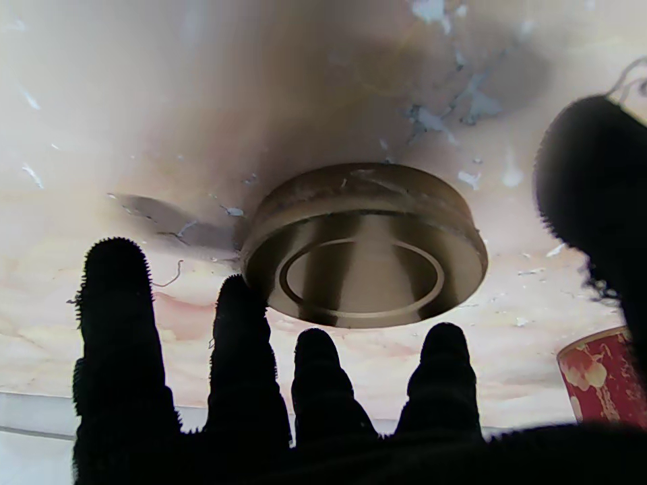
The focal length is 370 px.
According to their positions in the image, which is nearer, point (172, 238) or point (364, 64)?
point (364, 64)

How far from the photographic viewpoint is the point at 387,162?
112 millimetres

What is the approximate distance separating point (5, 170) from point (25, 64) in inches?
1.78

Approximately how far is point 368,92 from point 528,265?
4.16 inches

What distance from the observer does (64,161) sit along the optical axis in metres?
0.112

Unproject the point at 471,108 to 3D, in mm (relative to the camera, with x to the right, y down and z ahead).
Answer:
(39, -35, 97)

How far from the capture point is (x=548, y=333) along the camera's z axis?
20.8 centimetres

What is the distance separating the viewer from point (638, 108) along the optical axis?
96 millimetres

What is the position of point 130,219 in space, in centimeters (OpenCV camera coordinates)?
(-7.2, -0.9, 13.4)

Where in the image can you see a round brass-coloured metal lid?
[362, 243]

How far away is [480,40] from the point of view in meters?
0.084

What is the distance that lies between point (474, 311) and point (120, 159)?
168mm

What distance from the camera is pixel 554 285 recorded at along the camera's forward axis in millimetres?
167

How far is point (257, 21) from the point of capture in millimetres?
81

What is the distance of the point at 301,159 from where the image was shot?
111mm

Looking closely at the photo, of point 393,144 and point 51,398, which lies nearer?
point 393,144

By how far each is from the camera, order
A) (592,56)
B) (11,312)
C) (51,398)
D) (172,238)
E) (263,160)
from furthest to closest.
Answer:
(51,398)
(11,312)
(172,238)
(263,160)
(592,56)

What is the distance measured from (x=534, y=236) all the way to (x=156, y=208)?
139mm
